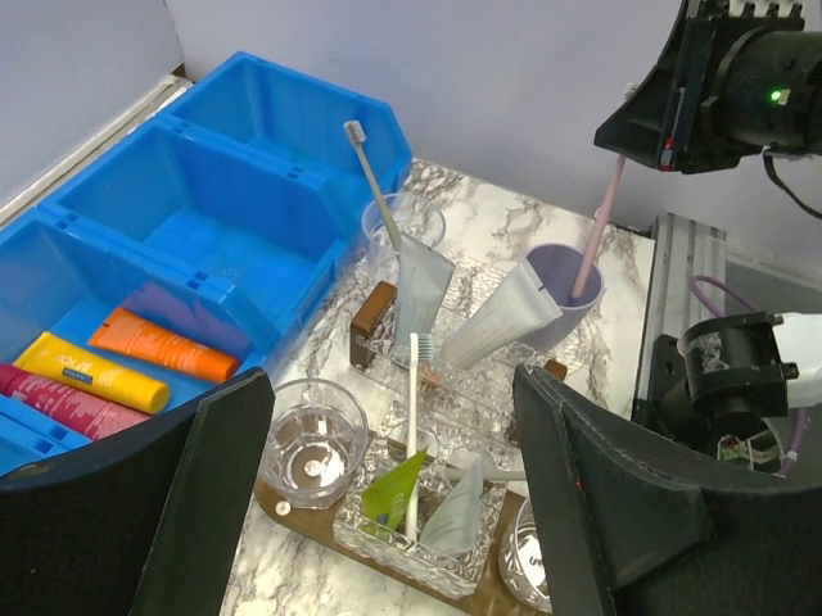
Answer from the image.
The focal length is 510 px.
Determine whether the white tube located at (520, 307) is within 5 inches of the end-effector fingertips. Answer yes or no.
Answer:
no
Q: how far are the fingertips from the yellow tube located at (53, 358)? [inches]
Answer:
17.7 inches
